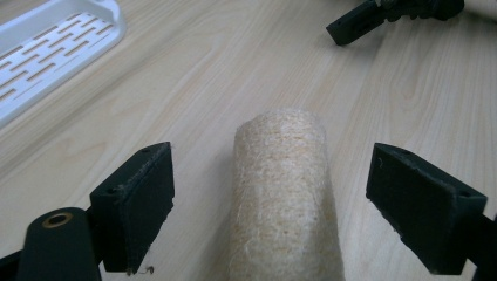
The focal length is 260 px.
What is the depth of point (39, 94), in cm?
17.4
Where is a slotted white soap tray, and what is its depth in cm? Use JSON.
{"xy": [55, 38], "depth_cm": 20.8}
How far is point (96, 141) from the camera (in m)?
0.162
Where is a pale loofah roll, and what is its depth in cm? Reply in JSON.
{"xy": [284, 240], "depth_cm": 9.3}
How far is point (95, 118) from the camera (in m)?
0.170
